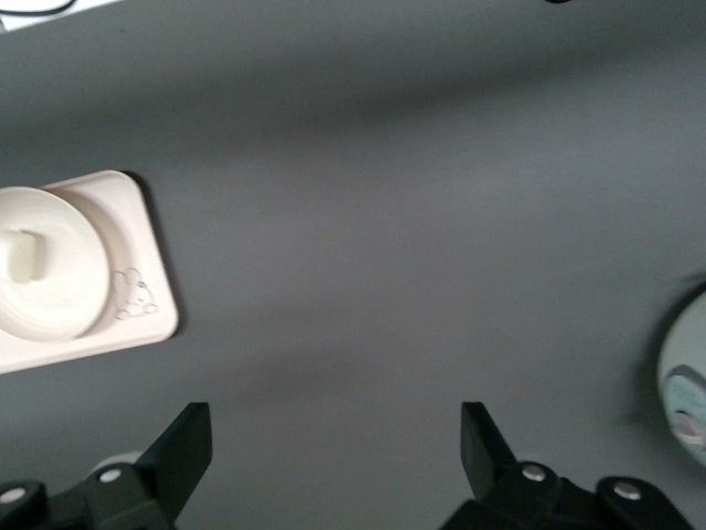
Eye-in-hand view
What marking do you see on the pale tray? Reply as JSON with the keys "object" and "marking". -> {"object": "pale tray", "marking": "line drawing of a cartoon animal"}
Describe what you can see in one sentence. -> Black gripper fingers reach in at the bottom over a grey surface, with a pale tray holding a round white item on the left and part of a round item with a teal area at the right edge.
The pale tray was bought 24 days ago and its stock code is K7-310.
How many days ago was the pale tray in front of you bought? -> It was bought 24 days ago.
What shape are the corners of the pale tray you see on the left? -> They are rounded.
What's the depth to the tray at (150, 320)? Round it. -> approx. 56cm
